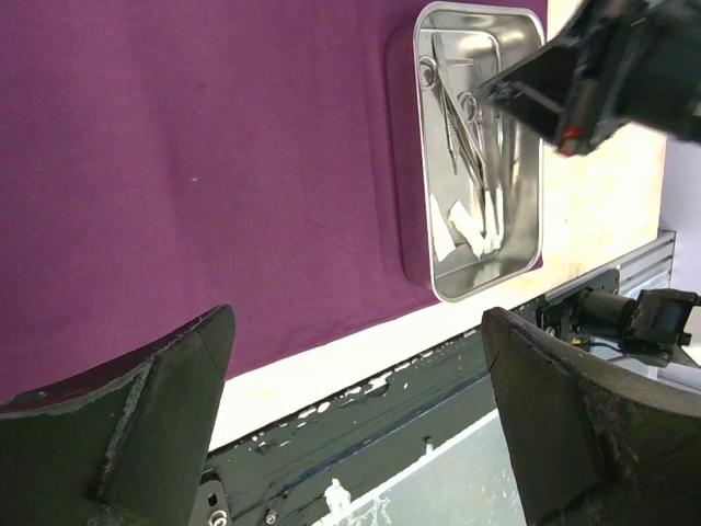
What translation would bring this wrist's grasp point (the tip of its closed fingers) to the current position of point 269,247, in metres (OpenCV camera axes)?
(-0.065, -0.031, 0.169)

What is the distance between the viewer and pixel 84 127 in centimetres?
24.0

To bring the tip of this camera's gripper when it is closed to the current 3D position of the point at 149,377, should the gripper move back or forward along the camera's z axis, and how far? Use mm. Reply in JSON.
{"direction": "back", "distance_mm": 58}

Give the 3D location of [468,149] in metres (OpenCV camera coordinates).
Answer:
(0.109, -0.111, 0.416)

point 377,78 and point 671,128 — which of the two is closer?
point 671,128

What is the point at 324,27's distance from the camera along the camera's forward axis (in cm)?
31.1

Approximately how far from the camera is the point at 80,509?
0.072 meters

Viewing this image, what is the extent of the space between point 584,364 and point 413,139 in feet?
0.888

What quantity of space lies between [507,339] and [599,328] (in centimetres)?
51.3

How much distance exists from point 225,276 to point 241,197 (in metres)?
0.057

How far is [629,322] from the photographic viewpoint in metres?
0.524

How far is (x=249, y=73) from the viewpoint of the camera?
28.6 cm

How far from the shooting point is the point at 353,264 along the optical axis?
36.3cm

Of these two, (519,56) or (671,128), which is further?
(519,56)

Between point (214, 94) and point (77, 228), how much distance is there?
0.384 ft

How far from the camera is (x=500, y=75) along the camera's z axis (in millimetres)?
302

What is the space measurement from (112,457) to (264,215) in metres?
0.245

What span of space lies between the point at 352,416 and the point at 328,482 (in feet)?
0.206

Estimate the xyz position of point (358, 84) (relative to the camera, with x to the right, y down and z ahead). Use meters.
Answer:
(0.002, -0.141, 0.336)

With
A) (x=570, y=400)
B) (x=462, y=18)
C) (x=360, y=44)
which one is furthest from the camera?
(x=462, y=18)

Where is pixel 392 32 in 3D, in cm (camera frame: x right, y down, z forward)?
(3.0, -18.7, 34.4)

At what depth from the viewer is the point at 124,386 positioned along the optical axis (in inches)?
3.22

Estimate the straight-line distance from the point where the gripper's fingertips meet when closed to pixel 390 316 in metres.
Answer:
0.251

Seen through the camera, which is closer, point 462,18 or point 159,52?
point 159,52

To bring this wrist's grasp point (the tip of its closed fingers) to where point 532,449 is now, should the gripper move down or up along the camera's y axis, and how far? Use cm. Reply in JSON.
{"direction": "down", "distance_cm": 2.8}

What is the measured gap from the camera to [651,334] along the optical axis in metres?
0.484

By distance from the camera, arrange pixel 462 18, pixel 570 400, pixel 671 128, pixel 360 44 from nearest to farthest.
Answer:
pixel 570 400 < pixel 671 128 < pixel 360 44 < pixel 462 18
